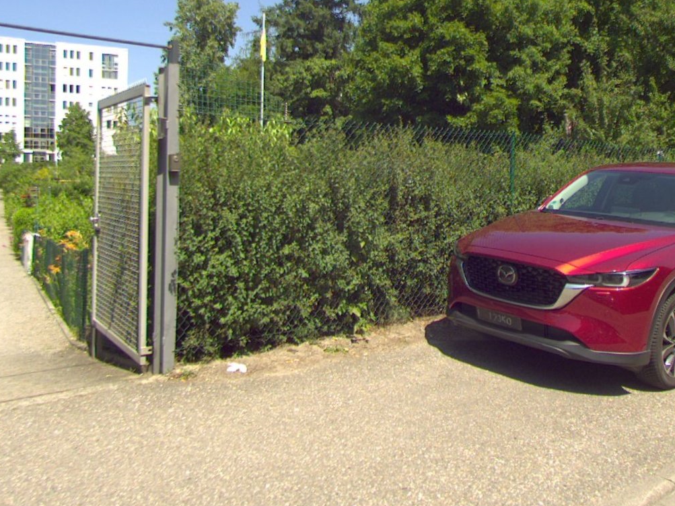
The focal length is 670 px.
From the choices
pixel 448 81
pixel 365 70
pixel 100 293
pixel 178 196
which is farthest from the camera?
pixel 365 70

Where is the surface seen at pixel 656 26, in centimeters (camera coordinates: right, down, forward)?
(1143, -778, 2307)

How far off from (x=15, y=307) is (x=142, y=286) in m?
7.06

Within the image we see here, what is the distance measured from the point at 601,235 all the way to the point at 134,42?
12.0ft

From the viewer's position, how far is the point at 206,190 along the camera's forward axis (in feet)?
16.5

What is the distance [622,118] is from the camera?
21949 millimetres

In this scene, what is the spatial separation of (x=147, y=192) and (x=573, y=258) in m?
3.23

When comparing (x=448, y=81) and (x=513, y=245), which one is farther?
(x=448, y=81)

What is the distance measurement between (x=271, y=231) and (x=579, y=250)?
7.49ft

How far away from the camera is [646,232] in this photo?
4931mm

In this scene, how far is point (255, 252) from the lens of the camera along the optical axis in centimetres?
520

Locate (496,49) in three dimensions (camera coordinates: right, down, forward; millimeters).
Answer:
(6380, -7834, 26069)

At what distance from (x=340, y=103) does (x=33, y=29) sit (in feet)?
143

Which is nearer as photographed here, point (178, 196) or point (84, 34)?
point (84, 34)

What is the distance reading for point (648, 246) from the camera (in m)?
4.83

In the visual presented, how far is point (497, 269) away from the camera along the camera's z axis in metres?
5.15

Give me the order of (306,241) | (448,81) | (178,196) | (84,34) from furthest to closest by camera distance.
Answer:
(448,81) → (306,241) → (178,196) → (84,34)

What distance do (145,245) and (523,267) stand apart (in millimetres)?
2814

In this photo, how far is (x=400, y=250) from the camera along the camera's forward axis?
240 inches

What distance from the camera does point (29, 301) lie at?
12.3 m

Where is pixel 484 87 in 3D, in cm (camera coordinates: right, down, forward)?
(567, -613, 2521)

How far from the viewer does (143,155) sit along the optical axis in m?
5.19

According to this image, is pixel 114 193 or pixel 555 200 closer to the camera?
pixel 114 193
